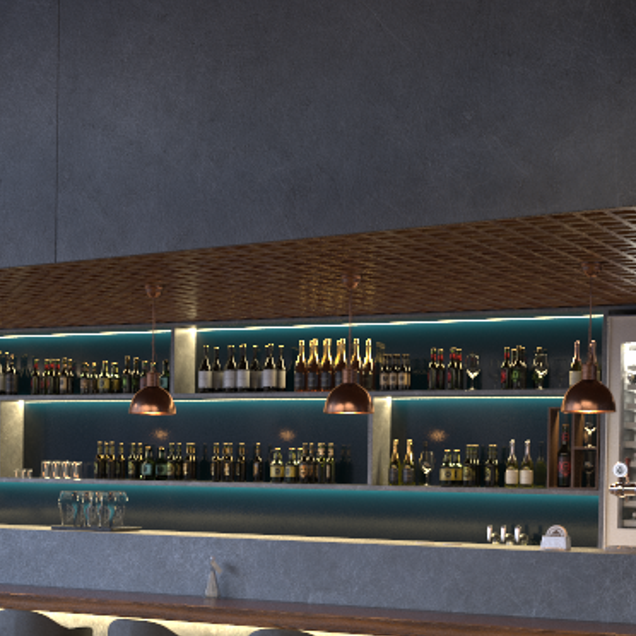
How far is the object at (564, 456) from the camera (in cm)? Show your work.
Edges: (564, 421), (563, 487)
Physical size: about 38.5 cm
Apparent size = sqrt((564 - 563)^2 + (487 - 421)^2) = 66 px
Focal length: about 1520 px
Depth = focal length * physical size / apparent size = 1520 * 38.5 / 66 = 886.7 cm
